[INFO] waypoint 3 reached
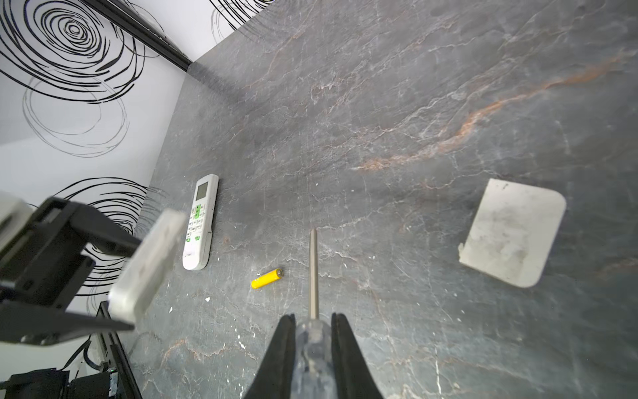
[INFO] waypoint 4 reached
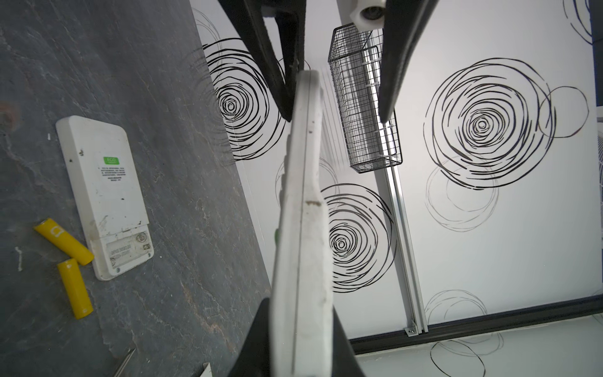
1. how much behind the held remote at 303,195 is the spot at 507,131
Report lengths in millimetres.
486 mm.
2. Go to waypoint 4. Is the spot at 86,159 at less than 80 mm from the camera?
No.
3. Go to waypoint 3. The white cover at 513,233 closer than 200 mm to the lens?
Yes.
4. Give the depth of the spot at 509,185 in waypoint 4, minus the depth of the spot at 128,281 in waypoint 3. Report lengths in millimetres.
473 mm.
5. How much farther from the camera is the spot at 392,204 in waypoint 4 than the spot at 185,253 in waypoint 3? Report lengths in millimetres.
244 mm.
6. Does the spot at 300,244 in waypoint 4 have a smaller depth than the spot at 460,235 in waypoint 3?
Yes.
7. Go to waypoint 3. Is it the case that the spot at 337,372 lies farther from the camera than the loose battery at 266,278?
No.
